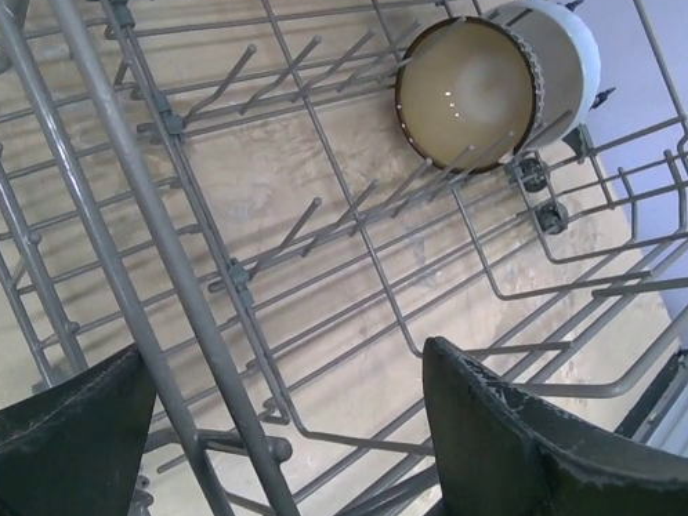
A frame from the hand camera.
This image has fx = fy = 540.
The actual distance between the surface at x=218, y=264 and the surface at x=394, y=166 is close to 18 cm.
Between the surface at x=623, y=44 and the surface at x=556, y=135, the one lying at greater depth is the surface at x=623, y=44.
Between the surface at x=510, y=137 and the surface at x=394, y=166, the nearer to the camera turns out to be the surface at x=510, y=137.
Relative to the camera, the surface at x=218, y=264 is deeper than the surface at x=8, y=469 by 27 cm.
